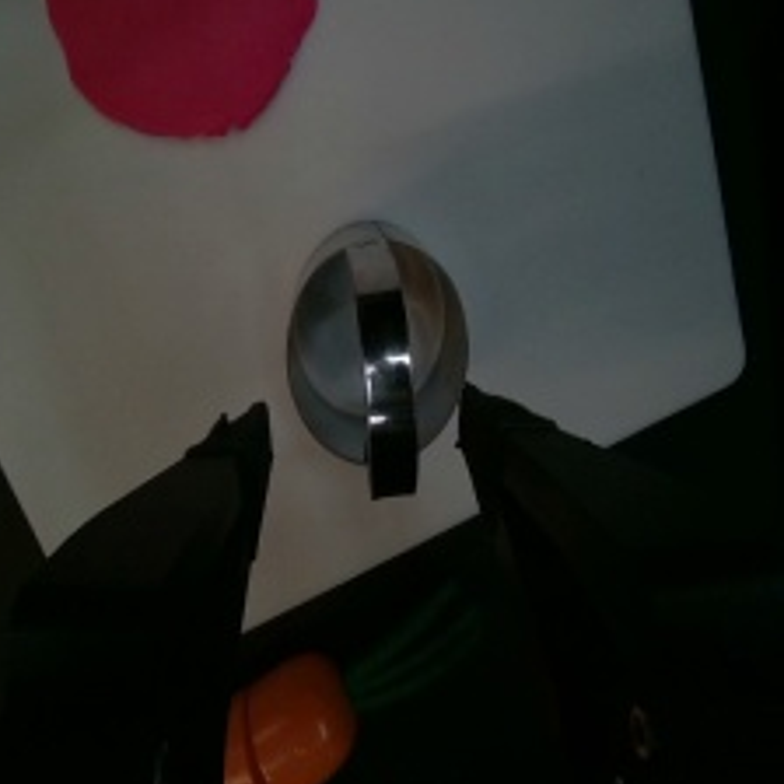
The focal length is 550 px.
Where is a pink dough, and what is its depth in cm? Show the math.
Position in the image: (187, 19)
Edges: (54, 26), (309, 26)
Apparent span = 309 - 54 = 255 px
Physical span ≈ 7.5 cm
Distance from the camera = focal length · physical span / apparent span = 550 · 7.5 / 255 = 16.2 cm
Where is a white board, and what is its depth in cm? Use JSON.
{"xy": [554, 124], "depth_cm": 17.7}
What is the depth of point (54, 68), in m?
0.162
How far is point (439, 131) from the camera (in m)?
0.175
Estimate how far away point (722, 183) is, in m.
0.187
